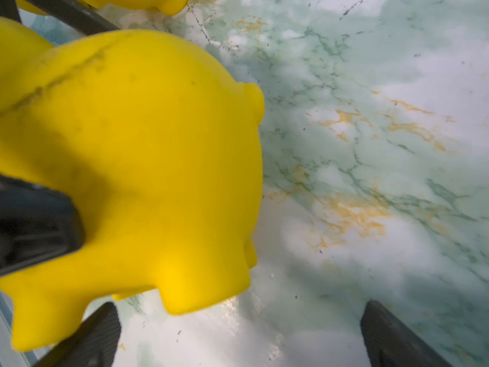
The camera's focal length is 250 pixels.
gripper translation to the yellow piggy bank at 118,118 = Left 33 millimetres, up 69 millimetres, forward 6 millimetres
